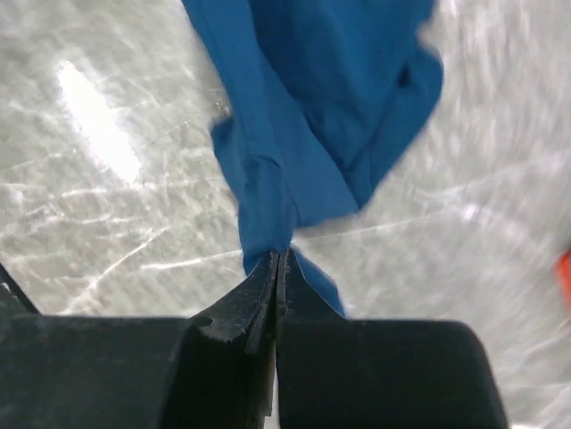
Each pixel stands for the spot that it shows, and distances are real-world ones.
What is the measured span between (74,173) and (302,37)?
24.1 cm

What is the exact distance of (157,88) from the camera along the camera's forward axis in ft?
1.05

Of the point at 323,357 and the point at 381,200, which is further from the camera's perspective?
the point at 381,200

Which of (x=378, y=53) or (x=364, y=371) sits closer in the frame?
(x=364, y=371)

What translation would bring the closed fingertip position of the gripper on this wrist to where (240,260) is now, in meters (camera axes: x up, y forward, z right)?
(-0.030, 0.208, -0.048)

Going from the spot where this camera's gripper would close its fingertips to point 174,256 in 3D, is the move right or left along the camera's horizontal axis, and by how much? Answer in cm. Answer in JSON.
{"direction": "left", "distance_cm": 11.1}

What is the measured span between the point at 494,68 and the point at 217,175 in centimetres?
31.0

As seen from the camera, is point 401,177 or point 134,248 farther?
point 401,177

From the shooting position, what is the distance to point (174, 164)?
33.3 centimetres

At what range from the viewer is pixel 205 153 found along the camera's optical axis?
13.22 inches

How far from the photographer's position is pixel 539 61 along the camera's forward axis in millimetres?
372

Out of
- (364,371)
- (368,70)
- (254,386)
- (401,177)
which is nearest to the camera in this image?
(364,371)

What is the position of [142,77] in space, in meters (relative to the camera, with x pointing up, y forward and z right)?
(0.123, 0.318, -0.137)

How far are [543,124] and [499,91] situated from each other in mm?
67

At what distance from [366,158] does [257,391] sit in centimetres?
29.9

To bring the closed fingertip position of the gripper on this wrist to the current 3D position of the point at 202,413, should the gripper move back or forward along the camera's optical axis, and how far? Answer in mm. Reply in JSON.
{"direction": "back", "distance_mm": 109}

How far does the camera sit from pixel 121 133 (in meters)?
0.32

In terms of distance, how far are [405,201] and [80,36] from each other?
0.35 m

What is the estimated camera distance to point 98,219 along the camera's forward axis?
33.1 centimetres

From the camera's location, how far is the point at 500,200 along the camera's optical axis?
0.39m

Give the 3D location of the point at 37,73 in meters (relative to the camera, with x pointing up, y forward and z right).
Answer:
(0.122, 0.305, -0.225)

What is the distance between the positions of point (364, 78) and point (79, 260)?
31.4 centimetres

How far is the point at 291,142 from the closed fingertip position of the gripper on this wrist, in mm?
186

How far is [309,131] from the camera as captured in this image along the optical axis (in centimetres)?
32.3

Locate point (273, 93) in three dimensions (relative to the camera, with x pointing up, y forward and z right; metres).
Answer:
(0.106, 0.311, -0.017)

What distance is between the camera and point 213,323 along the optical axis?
72 mm

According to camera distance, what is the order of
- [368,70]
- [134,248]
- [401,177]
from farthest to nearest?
1. [401,177]
2. [134,248]
3. [368,70]
